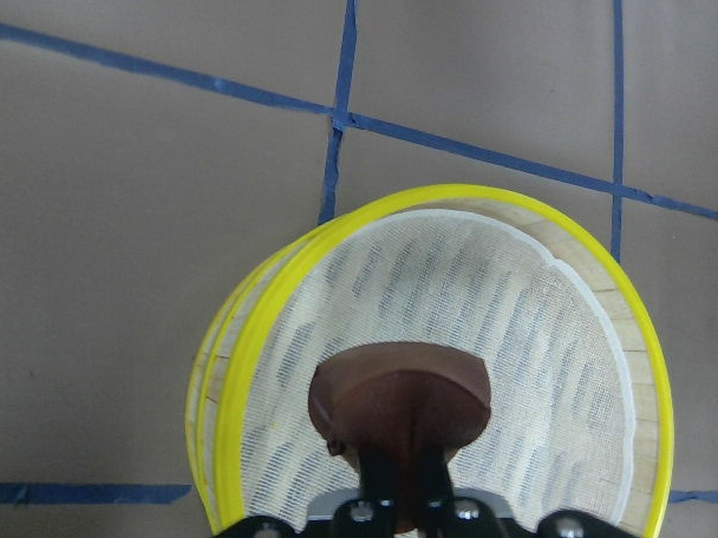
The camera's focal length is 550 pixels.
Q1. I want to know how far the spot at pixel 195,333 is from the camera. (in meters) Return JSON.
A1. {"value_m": 0.310}

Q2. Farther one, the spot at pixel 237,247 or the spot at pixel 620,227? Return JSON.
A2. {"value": "spot at pixel 620,227"}

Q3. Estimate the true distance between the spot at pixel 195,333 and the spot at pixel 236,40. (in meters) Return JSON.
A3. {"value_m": 0.182}

